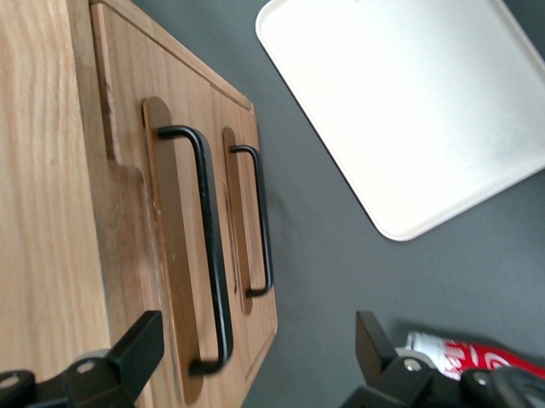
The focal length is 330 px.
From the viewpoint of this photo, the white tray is 0.421 metres away.
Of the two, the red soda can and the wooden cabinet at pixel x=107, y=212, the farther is the red soda can.
